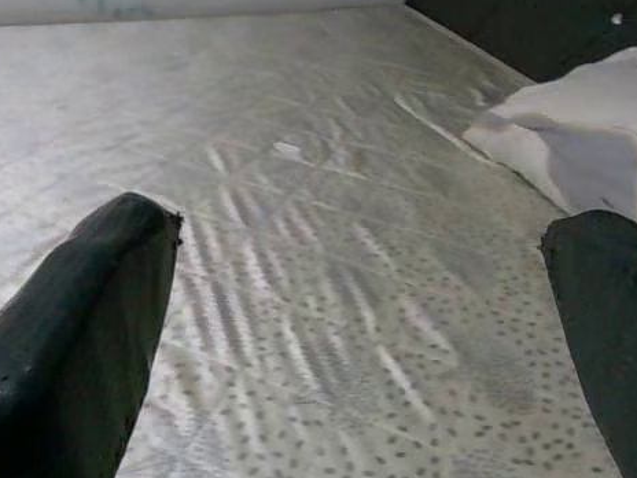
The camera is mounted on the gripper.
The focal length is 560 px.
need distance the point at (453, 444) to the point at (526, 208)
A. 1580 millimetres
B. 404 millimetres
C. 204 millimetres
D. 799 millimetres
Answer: B
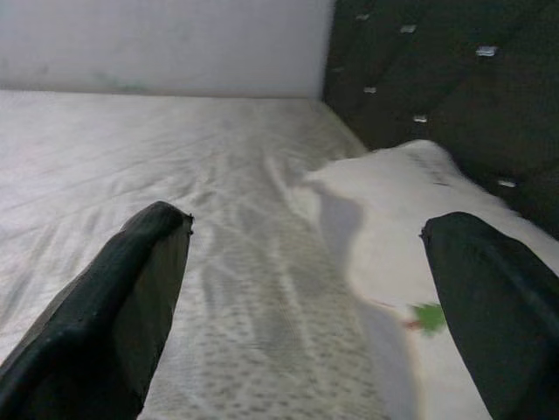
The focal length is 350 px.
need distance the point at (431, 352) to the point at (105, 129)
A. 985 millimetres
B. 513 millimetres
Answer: A
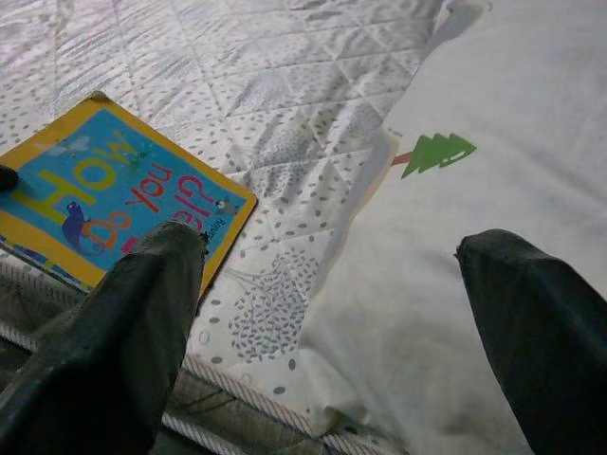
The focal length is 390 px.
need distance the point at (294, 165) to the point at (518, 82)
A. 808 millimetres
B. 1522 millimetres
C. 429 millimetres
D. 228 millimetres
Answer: D
